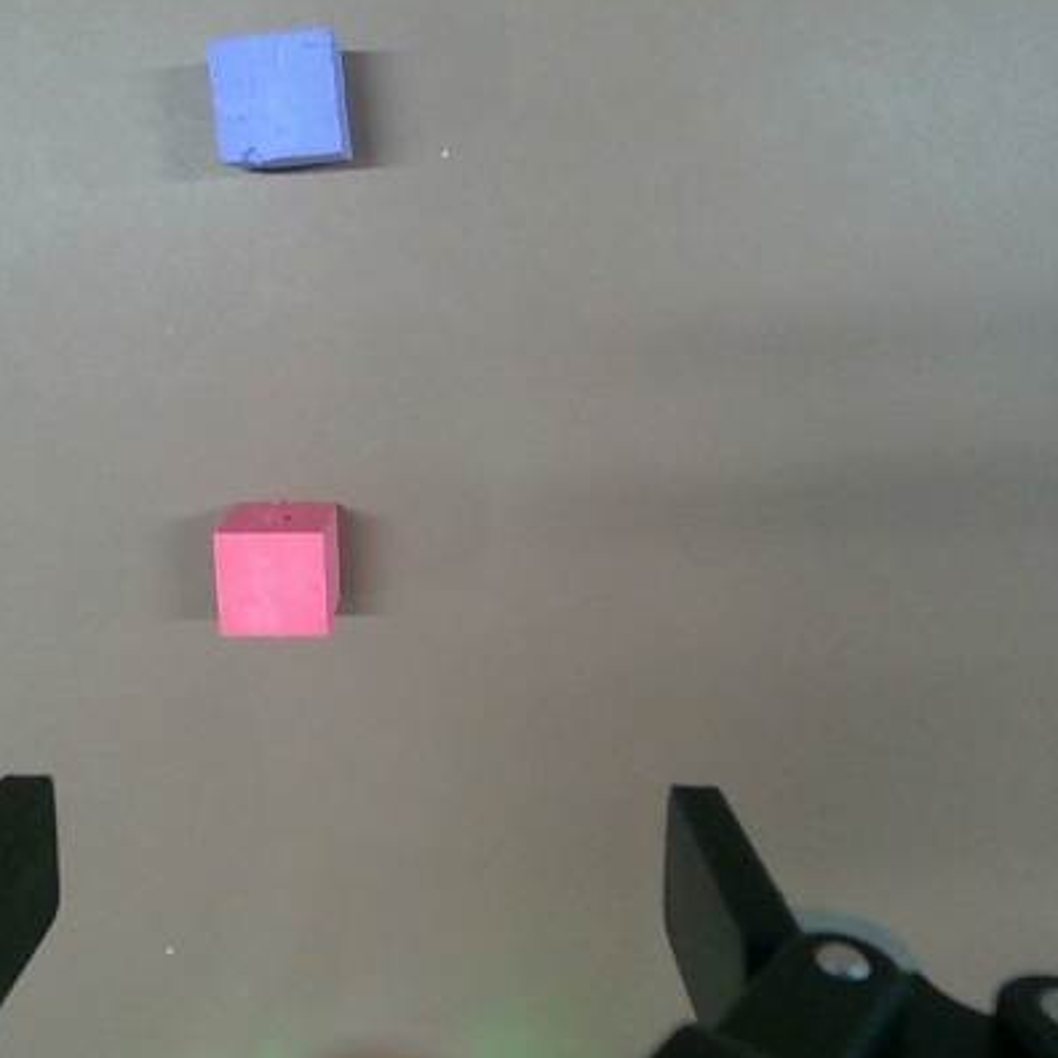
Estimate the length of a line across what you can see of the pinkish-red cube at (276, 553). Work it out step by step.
Real size ~ 7.6 cm
Edge pixels: (276, 503), (276, 637)
Size in pixels = 637 - 503 = 134 px
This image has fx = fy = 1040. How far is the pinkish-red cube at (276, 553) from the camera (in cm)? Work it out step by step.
Depth = focal length * real size / size in pixels = 1040 * 7.6 / 134 = 59.0 cm
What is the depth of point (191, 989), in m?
0.679
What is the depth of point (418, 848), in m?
0.652
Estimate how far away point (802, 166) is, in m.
0.559
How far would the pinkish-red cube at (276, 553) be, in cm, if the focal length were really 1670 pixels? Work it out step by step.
Depth = focal length * real size / size in pixels = 1670 * 7.6 / 134 = 94.7 cm
